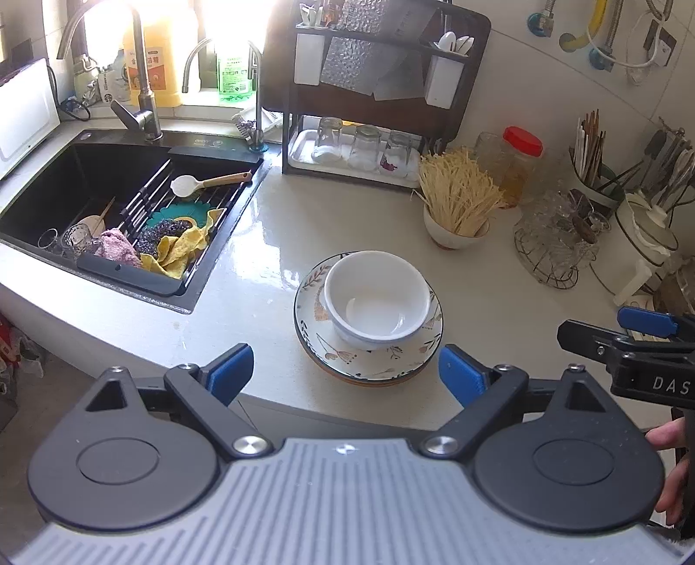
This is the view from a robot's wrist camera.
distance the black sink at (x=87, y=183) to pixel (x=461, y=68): 104.5 cm
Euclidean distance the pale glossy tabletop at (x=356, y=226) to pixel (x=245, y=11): 62.8 cm
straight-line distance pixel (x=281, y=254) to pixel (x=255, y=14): 61.7 cm
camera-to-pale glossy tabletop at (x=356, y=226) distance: 55.6 cm
